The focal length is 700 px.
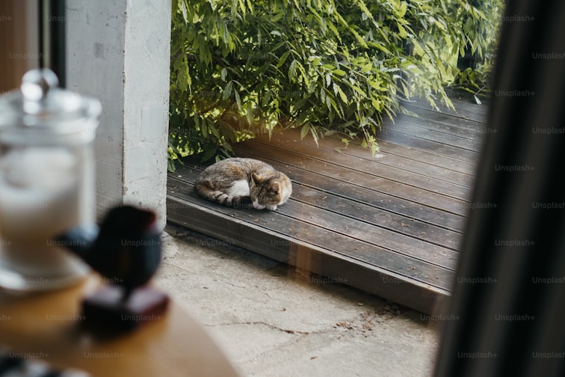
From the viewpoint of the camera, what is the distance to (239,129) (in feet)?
9.62

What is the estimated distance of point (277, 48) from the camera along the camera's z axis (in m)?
2.76

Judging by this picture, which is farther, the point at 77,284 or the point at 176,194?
the point at 176,194

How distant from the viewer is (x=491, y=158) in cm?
73

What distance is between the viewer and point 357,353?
1.87m

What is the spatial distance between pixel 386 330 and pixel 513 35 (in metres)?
1.43

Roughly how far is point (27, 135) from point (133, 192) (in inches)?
61.4

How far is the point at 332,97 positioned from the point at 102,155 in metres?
1.02

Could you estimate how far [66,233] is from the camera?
0.63m

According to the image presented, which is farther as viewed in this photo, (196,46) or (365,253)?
(196,46)

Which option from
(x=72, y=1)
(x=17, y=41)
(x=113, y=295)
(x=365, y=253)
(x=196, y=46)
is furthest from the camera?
(x=196, y=46)

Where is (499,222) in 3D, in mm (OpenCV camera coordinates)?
(227, 36, 746)

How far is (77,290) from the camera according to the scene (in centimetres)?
65

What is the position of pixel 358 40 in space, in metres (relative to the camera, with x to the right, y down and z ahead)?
(0.30, -0.58, 2.77)

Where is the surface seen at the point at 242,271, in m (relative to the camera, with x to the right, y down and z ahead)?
(-0.13, 0.27, 2.26)

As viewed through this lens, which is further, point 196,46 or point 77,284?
point 196,46

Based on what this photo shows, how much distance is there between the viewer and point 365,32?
2775mm

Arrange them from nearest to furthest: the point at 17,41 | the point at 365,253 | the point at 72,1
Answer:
the point at 17,41
the point at 72,1
the point at 365,253

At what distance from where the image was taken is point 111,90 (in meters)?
2.00

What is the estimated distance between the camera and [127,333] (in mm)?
597

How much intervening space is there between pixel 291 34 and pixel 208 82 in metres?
0.39

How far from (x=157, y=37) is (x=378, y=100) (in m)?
0.98

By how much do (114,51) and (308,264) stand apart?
90cm
